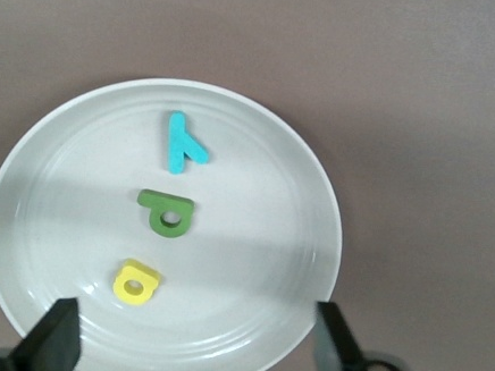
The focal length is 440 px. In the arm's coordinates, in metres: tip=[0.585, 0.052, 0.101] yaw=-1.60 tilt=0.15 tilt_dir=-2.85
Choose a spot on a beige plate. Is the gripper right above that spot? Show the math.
Beige plate: pixel (47, 188)
Where the gripper would land: (201, 212)
Offset right in the image ≈ -0.086 m
Offset up in the image ≈ 0.020 m
Image right, in the arm's axes = (cos(yaw), sin(yaw)) = (cos(-1.60), sin(-1.60)) = (-0.029, -1.000)
Image up, in the arm's axes = (-sin(yaw), cos(yaw)) = (1.000, -0.029)
Move = offset right × image right + offset up × image up = -0.086 × (-0.029, -1.000) + 0.020 × (1.000, -0.029) = (0.022, 0.085) m
New position = tip + move = (0.585, 0.052) + (0.022, 0.085) = (0.607, 0.137) m
Length of the move = √(0.022² + 0.085²) = 0.088 m
Lined up (within 0.02 m)? 0.088 ≥ 0.02, so no
